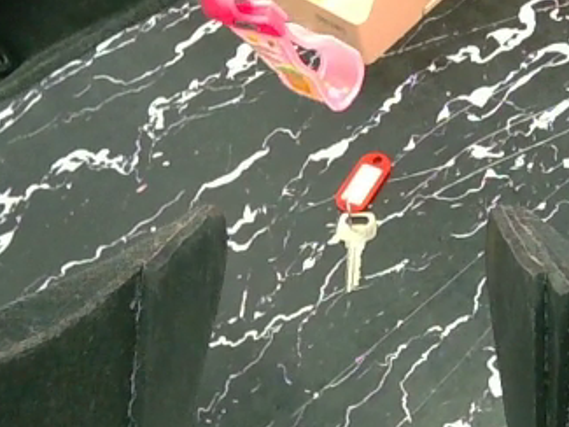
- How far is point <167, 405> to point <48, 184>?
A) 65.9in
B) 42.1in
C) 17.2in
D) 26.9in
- C
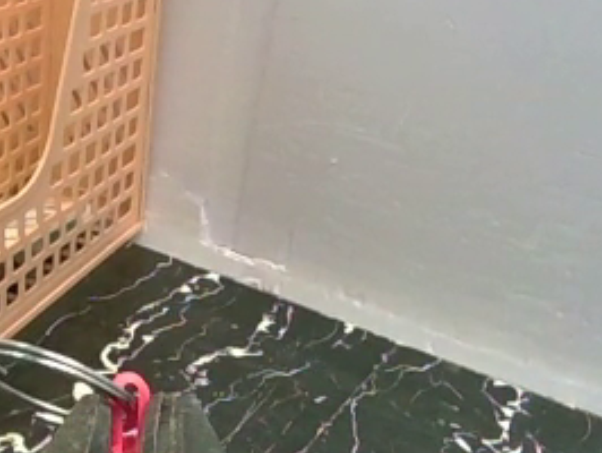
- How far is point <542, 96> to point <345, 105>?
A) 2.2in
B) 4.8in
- B
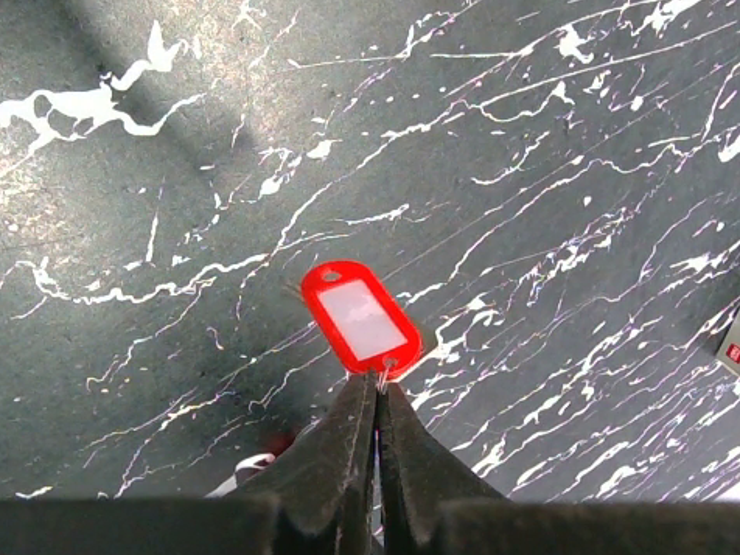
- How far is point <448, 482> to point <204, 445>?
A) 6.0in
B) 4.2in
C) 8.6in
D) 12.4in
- C
